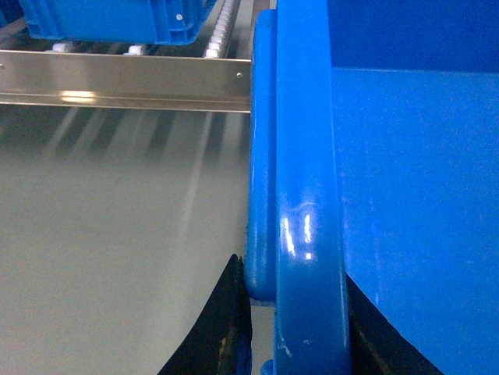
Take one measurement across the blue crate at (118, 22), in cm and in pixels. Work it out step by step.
Real size ≈ 33.9 cm
Endpoints: (26, 22), (203, 22)
Size in the image = 203 - 26 = 177 px
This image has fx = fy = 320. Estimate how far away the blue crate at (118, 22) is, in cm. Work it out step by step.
Distance = focal length · real size / size in the image = 320 · 33.9 / 177 = 61.3 cm
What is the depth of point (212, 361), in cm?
6.1
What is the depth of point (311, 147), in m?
0.08
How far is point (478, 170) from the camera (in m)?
0.25
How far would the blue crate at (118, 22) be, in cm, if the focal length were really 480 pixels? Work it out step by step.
Distance = focal length · real size / size in the image = 480 · 33.9 / 177 = 91.9 cm
